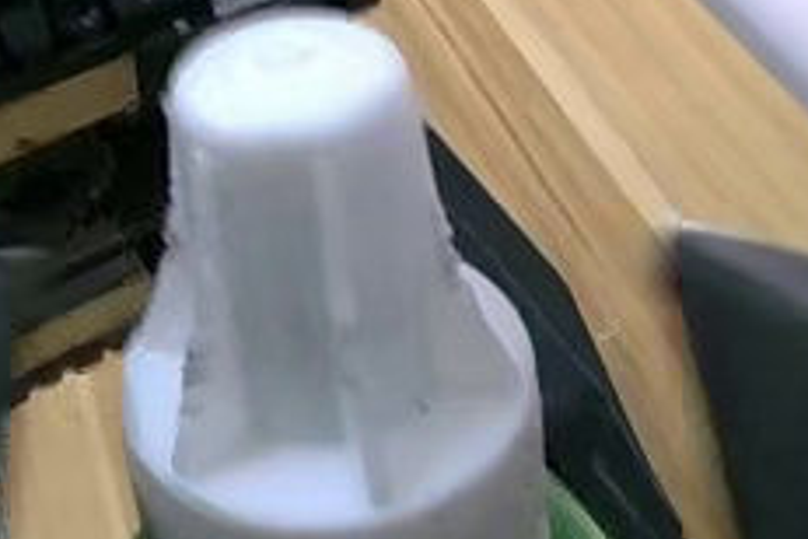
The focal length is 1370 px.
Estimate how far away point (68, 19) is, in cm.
12.0
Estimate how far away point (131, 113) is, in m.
0.132
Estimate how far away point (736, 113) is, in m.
0.361
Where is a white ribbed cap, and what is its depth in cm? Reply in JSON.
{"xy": [330, 383], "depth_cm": 8.4}
